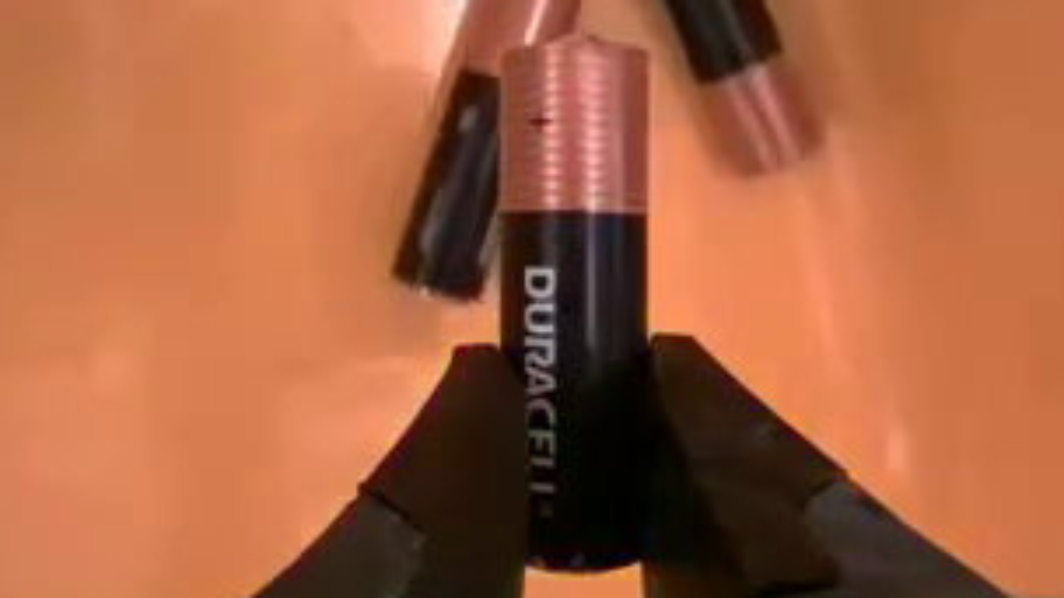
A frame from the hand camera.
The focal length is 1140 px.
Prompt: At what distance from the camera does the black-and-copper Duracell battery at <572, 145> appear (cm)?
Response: around 10.0 cm

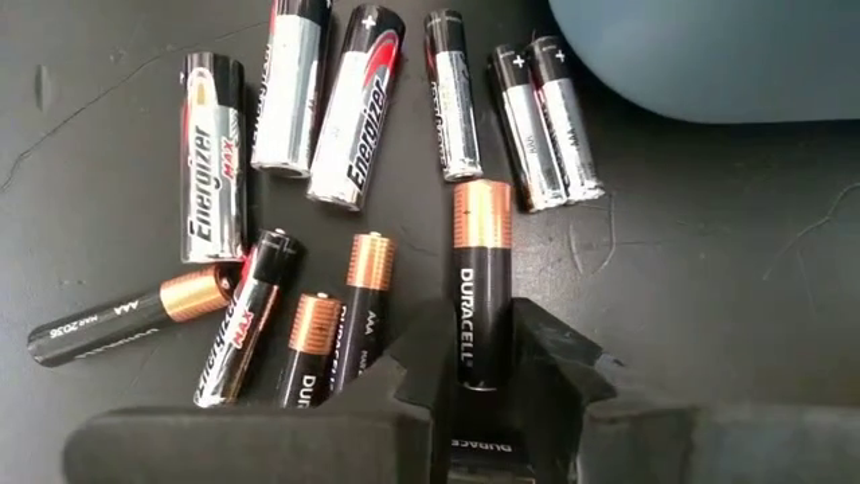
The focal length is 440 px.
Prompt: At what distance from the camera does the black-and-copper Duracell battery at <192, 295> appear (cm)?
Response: around 9.9 cm

